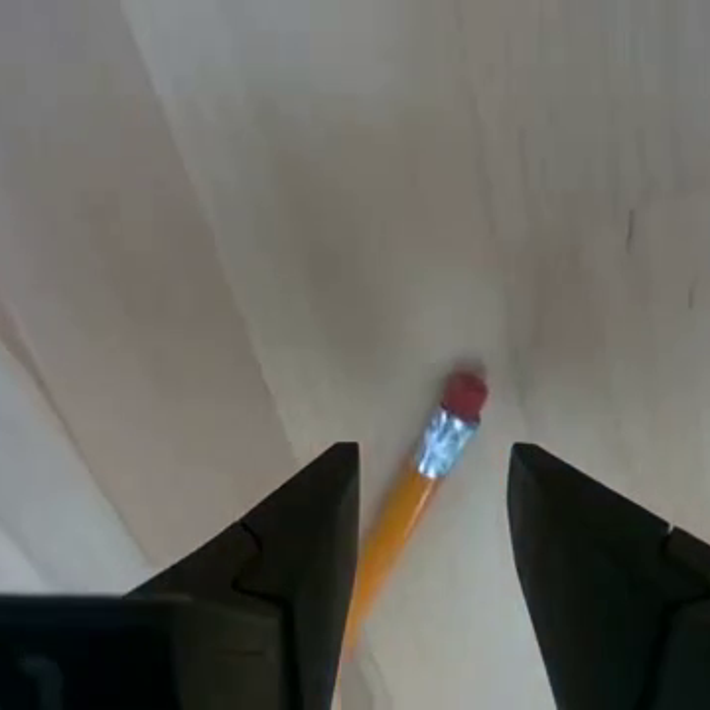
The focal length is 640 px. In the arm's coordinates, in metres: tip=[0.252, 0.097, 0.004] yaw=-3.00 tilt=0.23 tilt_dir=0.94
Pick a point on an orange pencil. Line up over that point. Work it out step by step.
Orange pencil: pixel (421, 484)
Spot straight below the gripper: (442, 435)
Gap right in the image ≈ -0.004 m
Gap up in the image ≈ -0.013 m
Image right, in the arm's axes = (cos(yaw), sin(yaw)) = (cos(-3.00), sin(-3.00)) = (-0.990, -0.141)
Image up, in the arm's axes = (-sin(yaw), cos(yaw)) = (0.141, -0.990)
Move = gap right * image right + gap up * image up = -0.004 * (-0.990, -0.141) + (-0.013) * (0.141, -0.990) = (0.002, 0.013) m
Target = tip + move = (0.252, 0.097) + (0.002, 0.013) = (0.254, 0.110) m
Distance to move = sqrt(0.002^2 + 0.013^2) = 0.013 m
Lined up to begin with (within 0.02 m)? 0.013 < 0.02, so yes
